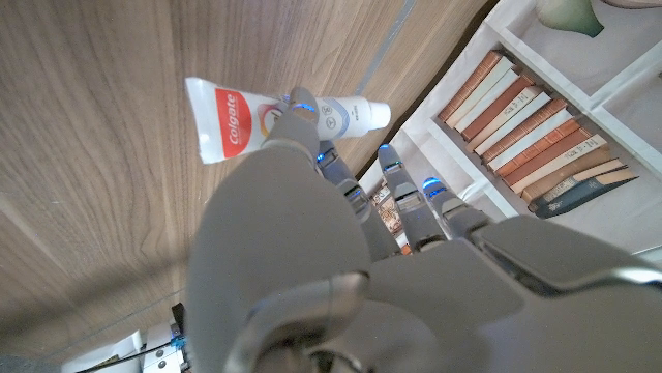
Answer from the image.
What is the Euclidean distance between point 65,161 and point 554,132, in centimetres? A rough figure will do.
57
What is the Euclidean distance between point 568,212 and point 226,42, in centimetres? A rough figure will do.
51
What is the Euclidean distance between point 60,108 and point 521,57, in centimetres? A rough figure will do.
52
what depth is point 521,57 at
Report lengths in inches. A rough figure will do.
13
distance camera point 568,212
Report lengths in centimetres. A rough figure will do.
37
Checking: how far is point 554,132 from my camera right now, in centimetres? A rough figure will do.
35
